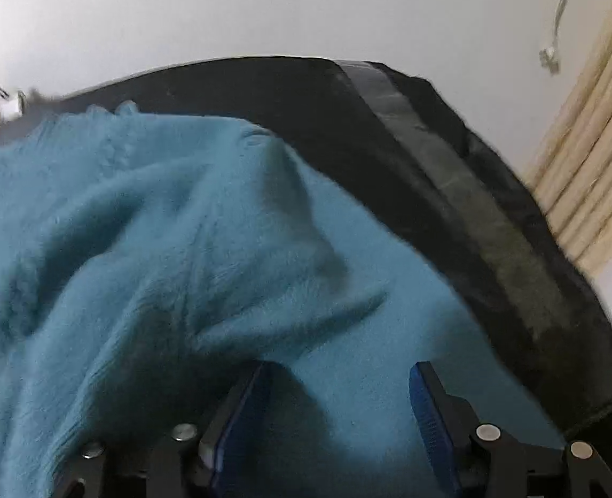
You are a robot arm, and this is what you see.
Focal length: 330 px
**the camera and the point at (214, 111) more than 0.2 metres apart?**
yes

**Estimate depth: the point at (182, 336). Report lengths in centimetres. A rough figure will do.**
10 centimetres

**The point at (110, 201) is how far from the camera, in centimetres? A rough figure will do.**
13 centimetres

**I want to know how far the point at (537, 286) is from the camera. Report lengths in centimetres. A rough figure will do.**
16 centimetres

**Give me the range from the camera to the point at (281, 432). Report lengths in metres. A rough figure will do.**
0.09 metres

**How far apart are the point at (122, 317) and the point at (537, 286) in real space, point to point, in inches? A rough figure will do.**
8 inches

